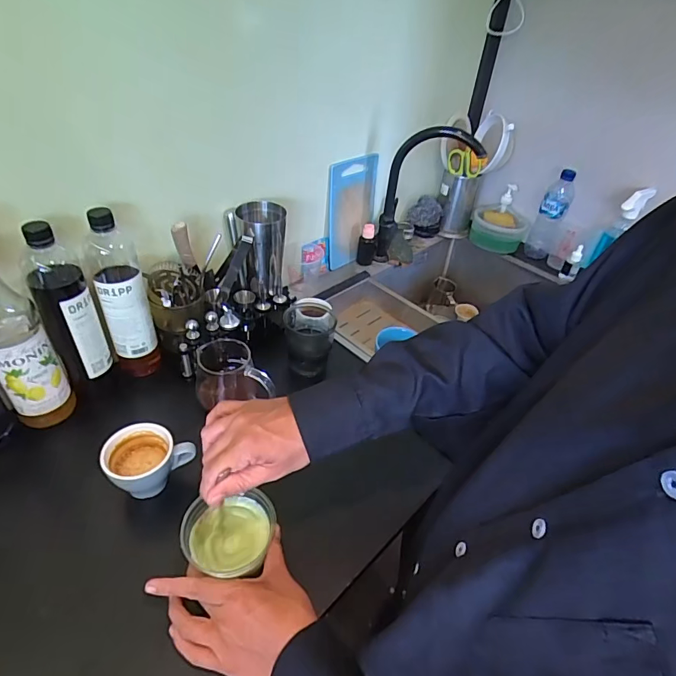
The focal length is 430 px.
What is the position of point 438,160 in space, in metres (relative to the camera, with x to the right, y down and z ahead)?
(0.264, -0.465, 1.119)

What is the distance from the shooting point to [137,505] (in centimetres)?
58.6

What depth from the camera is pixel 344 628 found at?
468 mm

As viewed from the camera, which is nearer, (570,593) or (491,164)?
(570,593)

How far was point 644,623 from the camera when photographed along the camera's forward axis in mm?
183

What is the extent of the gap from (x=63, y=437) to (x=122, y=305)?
9.06 inches

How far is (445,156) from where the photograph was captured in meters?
1.123

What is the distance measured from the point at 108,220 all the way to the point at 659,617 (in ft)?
2.117

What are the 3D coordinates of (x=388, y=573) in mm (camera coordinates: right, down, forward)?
(61, 281, 521)

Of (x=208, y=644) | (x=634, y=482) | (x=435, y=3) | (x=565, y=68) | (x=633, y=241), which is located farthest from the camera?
(x=565, y=68)

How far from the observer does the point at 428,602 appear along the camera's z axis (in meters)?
0.321

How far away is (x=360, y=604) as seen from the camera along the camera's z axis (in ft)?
1.617

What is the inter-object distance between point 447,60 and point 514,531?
949 mm

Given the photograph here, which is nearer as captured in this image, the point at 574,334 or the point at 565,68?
the point at 574,334

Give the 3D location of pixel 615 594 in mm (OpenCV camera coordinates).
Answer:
(126, 117, 198)

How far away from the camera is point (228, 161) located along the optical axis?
3.032 feet

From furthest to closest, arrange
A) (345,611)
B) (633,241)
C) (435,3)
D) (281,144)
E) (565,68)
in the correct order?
(565,68) → (281,144) → (435,3) → (345,611) → (633,241)

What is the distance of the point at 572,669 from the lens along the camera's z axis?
208 mm

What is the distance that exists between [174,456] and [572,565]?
1.536 ft

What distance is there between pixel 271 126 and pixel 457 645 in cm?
81.2

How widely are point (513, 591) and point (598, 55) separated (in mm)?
1346

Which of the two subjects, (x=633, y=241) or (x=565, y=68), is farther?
(x=565, y=68)

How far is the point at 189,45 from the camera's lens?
23.32 inches
